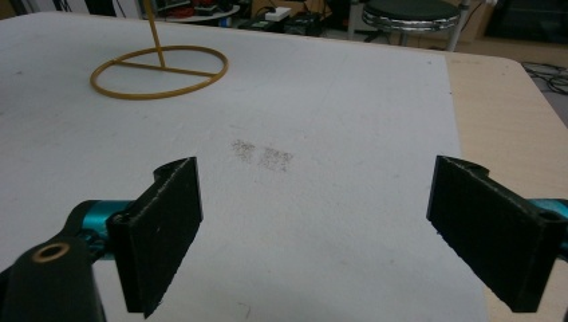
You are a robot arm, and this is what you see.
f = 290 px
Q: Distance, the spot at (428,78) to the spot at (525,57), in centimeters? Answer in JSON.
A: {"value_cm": 235.1}
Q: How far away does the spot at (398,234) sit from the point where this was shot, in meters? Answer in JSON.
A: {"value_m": 0.164}
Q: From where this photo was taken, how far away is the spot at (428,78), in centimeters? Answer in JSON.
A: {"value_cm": 33.0}
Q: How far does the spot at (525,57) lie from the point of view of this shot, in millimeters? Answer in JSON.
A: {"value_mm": 2010}
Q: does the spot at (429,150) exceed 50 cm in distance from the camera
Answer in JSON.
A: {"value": false}
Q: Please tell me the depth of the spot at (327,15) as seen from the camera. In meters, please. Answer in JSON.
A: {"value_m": 2.569}
